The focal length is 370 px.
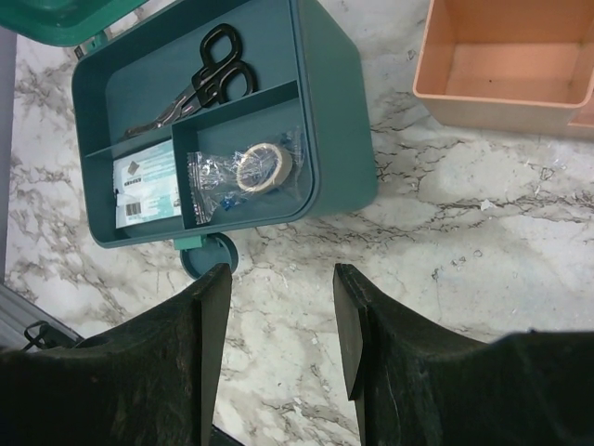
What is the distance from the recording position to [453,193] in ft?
0.927

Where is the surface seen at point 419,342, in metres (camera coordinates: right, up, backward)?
(0.023, -0.023, -0.070)

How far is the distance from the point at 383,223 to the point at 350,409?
0.175 m

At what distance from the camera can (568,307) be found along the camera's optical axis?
0.250 m

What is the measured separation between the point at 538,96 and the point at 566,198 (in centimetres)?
7.3

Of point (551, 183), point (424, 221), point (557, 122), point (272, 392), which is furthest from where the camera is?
point (272, 392)

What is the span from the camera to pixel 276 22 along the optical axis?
230 mm

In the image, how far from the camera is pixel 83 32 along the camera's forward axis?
28.6cm

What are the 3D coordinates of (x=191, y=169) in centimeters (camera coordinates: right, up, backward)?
(-7.4, 3.8, -25.3)

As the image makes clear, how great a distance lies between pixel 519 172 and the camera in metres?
0.260

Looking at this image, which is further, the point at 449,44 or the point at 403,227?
the point at 403,227

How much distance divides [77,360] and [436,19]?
0.242m

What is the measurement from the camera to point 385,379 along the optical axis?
0.070 metres

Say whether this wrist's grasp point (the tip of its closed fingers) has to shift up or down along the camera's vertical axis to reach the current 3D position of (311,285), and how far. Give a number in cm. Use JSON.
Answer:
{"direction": "down", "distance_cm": 4.0}

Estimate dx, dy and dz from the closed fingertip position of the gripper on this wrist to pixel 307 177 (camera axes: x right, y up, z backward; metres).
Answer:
(0.012, 0.047, -0.073)

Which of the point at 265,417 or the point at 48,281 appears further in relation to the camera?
the point at 48,281

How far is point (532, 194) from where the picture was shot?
10.12 inches

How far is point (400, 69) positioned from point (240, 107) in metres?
0.145

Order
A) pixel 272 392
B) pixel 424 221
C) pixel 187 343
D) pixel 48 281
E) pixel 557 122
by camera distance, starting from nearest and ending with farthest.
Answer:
pixel 187 343
pixel 557 122
pixel 424 221
pixel 272 392
pixel 48 281

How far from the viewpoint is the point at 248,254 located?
0.382 metres

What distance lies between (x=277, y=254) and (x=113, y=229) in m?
0.150

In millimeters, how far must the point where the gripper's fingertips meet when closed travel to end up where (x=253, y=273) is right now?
237

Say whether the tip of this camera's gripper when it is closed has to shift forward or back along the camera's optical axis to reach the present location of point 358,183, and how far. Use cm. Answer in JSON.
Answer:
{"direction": "forward", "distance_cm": 10.9}

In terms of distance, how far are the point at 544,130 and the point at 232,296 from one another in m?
0.315

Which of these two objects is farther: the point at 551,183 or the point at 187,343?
the point at 551,183

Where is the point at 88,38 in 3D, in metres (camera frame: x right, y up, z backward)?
(-0.167, 0.148, -0.288)

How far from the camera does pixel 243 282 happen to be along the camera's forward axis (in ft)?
1.270
